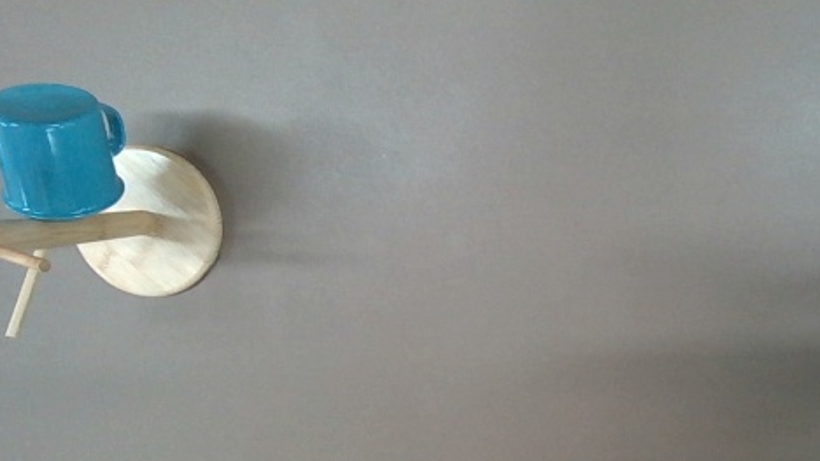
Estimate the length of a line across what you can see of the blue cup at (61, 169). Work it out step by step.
Real size ≈ 8.9 cm
Edge pixels: (53, 85), (66, 218)
Apparent size = √((66 - 53)² + (218 - 85)²) = 134 px
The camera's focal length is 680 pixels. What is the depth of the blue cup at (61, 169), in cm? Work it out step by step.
Depth = focal length × real size / apparent size = 680 × 8.9 / 134 = 45.2 cm
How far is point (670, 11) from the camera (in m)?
0.555
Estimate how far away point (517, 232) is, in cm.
59.4
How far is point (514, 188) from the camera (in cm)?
58.7
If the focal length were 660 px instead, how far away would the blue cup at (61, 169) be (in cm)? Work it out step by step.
Depth = focal length × real size / apparent size = 660 × 8.9 / 134 = 43.8 cm
